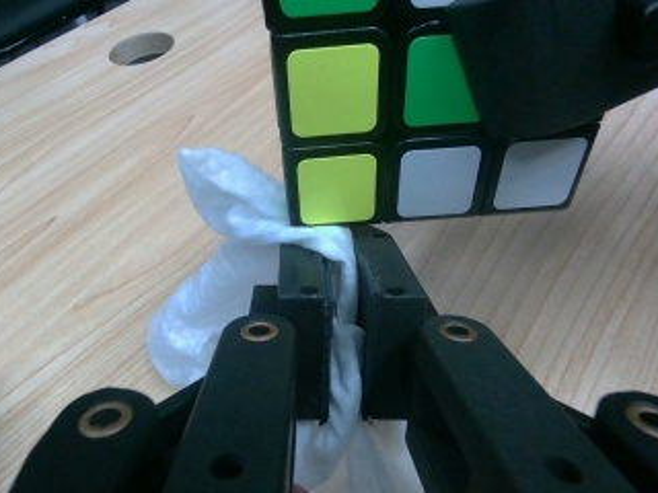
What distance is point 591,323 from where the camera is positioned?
0.542 ft

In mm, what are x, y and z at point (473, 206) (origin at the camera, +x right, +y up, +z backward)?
(28, 8, -88)

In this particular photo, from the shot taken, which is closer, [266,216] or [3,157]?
[266,216]

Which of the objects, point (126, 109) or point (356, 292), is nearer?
point (356, 292)

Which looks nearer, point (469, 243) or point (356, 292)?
point (356, 292)

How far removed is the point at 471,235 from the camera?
193 mm

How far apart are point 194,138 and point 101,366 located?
13.7cm

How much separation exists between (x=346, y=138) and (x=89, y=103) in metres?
0.266

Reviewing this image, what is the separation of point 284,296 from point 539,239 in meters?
0.147

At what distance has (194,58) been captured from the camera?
1.001 ft

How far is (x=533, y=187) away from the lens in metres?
0.086

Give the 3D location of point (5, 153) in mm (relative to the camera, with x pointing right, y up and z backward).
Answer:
(-194, 56, -249)

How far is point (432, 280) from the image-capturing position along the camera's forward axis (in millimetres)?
179

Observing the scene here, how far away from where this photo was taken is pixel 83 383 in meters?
0.157

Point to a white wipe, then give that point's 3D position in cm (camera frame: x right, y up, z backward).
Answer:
(233, 268), at (-2.6, -0.6, -12.0)

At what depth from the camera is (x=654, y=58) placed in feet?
0.198

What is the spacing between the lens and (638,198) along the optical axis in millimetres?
201

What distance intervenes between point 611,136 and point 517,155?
0.601ft
